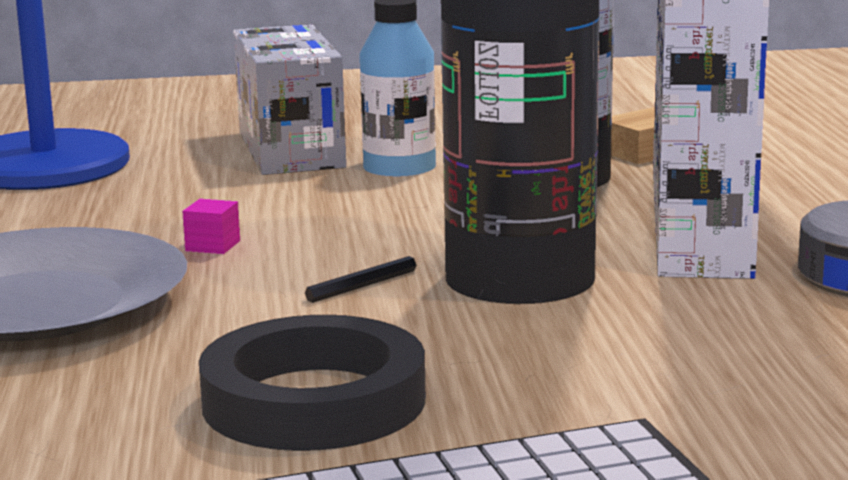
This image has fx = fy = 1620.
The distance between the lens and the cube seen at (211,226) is 1.00 m.
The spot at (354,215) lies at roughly 1.07 m from the camera.
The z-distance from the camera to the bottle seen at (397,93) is 1.13 m.
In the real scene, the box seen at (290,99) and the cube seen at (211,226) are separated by 0.18 m, point to point.
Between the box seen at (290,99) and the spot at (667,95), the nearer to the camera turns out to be the spot at (667,95).
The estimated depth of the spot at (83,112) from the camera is 1.35 m.
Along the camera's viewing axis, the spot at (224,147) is 1.24 m out.
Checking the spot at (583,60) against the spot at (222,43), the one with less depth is the spot at (583,60).
